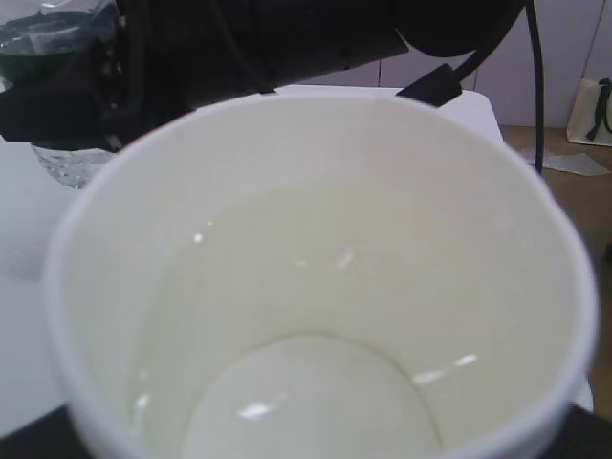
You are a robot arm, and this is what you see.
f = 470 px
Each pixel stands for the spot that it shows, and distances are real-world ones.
[request] how far away is pixel (573, 138) from pixel (582, 82)
[reply] About 0.27 meters
[request] How far away does pixel (563, 136) sit from the point where this was shot?
[reply] About 2.24 meters
[request] Are the camera and pixel (582, 82) more than 1.5 meters apart? (yes/no)
[reply] Yes
[request] Depth check: which is nearer the camera, pixel (573, 138) or pixel (37, 302)?
[reply] Pixel (37, 302)
[request] From where this photo was taken, how far away is pixel (602, 93)?
[reply] About 2.07 meters
[request] Please tell me the depth of pixel (556, 99) as seen from the camera.
[reply] About 2.15 meters
[request] Let me know whether pixel (557, 54) is farther from the camera than 0.84 meters. (yes/no)
[reply] Yes
[request] Can you estimate how far pixel (602, 93) is from pixel (563, 136)?
[reply] About 0.25 meters
